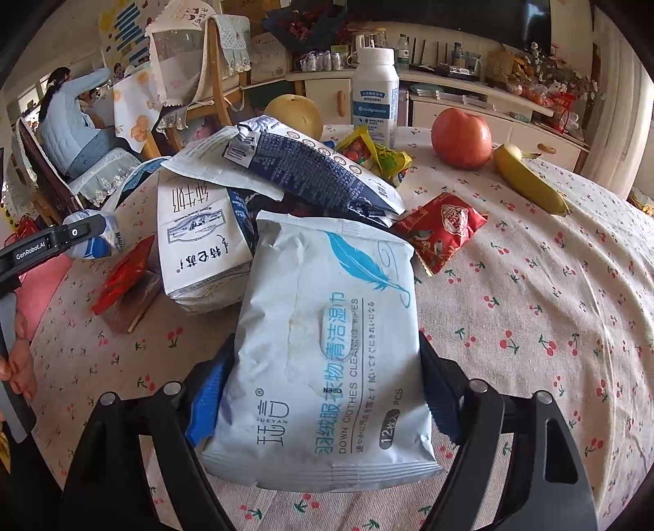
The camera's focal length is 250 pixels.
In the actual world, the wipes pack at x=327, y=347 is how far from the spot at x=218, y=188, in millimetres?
127mm

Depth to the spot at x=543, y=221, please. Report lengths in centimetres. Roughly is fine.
18cm

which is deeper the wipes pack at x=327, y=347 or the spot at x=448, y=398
The wipes pack at x=327, y=347

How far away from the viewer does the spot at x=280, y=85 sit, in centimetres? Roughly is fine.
112cm

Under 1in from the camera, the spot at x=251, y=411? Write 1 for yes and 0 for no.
0

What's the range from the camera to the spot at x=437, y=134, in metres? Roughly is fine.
0.24m

